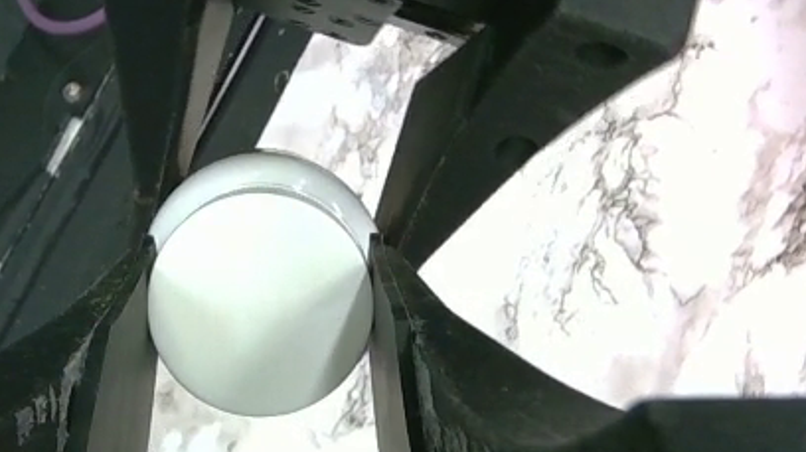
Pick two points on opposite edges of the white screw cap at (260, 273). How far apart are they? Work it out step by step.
Physical size ≈ 5.0 cm
Endpoints: (258, 417), (263, 151)
Size in the image = √((263 − 258)² + (417 − 151)²) = 266 px
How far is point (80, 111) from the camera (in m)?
0.457
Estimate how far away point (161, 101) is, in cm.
15.6
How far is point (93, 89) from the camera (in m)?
0.461
